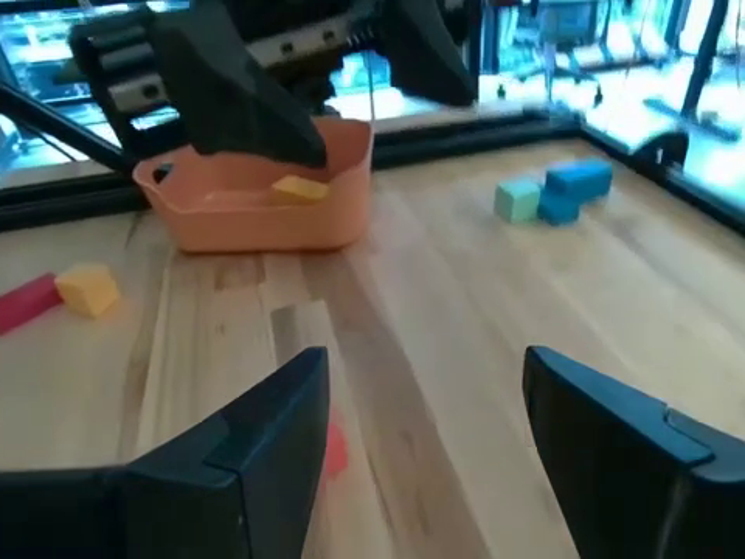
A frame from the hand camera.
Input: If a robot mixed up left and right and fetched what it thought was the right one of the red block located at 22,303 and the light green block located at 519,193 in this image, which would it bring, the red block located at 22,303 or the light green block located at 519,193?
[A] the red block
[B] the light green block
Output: [A] the red block
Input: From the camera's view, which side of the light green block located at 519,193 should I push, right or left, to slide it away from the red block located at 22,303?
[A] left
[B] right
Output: [A] left
